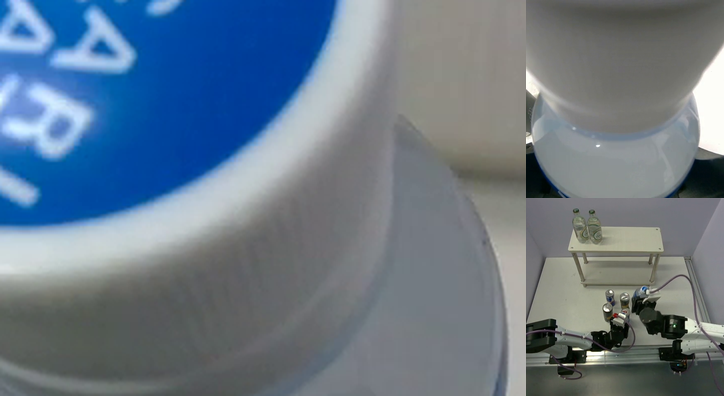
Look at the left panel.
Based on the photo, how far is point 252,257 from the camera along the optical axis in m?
0.06

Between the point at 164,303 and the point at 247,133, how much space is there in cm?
1.3

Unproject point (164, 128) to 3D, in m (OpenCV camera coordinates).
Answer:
(-0.007, -0.005, 0.054)

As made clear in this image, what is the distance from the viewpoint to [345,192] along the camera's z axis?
0.06 metres

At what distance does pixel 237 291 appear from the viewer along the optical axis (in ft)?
0.19

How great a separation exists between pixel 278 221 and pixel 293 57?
11 millimetres

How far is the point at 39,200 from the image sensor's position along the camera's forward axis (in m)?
0.05

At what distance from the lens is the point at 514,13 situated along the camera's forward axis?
1.629 ft

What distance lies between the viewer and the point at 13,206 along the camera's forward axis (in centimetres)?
5.3

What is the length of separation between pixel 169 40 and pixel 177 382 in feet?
0.09

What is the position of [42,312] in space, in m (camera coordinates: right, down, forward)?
(-0.015, 0.008, 0.054)

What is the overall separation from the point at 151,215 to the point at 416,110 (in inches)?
16.61

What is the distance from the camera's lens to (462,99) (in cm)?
46.0

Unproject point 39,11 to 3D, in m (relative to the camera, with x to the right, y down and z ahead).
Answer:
(-0.016, -0.013, 0.059)

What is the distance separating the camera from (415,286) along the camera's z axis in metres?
0.09

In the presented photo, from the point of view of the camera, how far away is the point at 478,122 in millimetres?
448
